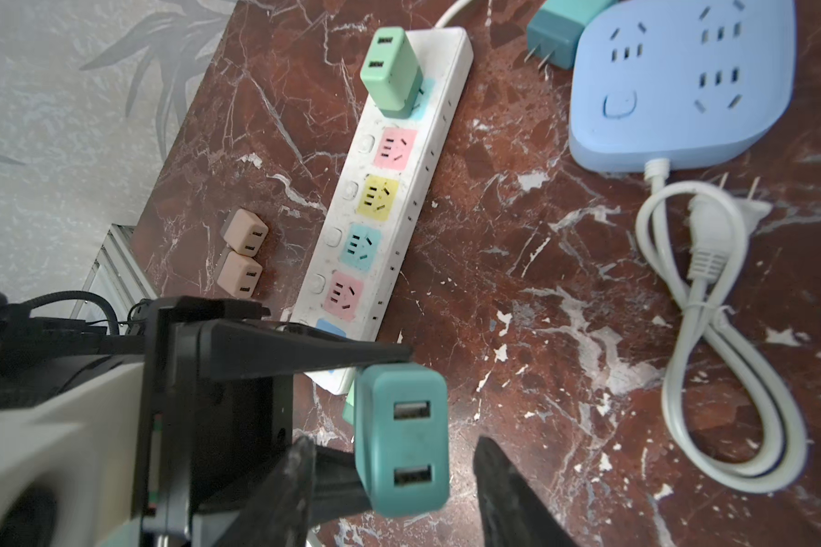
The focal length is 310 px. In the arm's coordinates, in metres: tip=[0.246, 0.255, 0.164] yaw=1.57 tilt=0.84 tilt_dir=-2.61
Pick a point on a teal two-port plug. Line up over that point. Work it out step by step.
Teal two-port plug: at (402, 440)
Going straight down, the gripper lands at: (389, 449)
Offset right in the picture ~ 0.002 m
Offset up in the picture ~ 0.002 m
Picture right, in the arm's axes = (cos(yaw), sin(yaw)) = (cos(1.57), sin(1.57)) = (0.001, 1.000)
Picture up, in the arm's axes = (-sin(yaw), cos(yaw)) = (-1.000, 0.001)
Move = offset right * picture right + offset up * picture up = 0.002 * (0.001, 1.000) + 0.002 * (-1.000, 0.001) = (-0.002, 0.002) m
New position = tip + move = (0.246, 0.255) + (-0.002, 0.002) = (0.244, 0.257) m
Length of the move = sqrt((-0.002)**2 + 0.002**2) = 0.003 m
Lined up before moving (within 0.02 m)? 0.003 < 0.02, so yes
